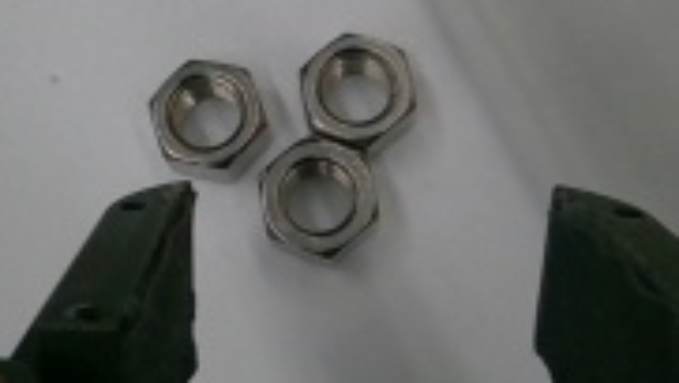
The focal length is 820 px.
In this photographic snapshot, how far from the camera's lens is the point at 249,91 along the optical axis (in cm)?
16.0

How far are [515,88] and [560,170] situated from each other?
0.019m

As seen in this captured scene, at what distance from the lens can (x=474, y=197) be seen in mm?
164

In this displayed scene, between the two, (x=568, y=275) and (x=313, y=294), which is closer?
(x=568, y=275)

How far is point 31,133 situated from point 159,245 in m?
0.094

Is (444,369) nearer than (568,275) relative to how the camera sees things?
No

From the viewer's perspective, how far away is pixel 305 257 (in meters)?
0.161

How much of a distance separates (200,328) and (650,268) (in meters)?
0.099

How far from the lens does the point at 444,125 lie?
0.168 metres

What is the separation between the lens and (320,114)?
0.530 feet

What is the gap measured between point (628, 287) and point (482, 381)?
0.080 metres

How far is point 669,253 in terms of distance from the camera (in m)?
0.085

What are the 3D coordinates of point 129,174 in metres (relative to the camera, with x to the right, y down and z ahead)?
(-0.043, -0.003, 0.166)

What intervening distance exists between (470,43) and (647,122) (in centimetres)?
3.8

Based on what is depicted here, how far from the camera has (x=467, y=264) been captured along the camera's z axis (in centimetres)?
16.2

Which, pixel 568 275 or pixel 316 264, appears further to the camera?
pixel 316 264

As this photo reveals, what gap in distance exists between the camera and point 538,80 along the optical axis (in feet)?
0.555

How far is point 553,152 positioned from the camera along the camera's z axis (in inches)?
6.54

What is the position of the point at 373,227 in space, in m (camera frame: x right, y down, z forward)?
(0.006, 0.007, 0.161)

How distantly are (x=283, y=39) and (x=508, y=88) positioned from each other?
1.88 inches

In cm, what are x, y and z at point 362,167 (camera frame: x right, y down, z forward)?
(0.4, -0.5, 16.1)
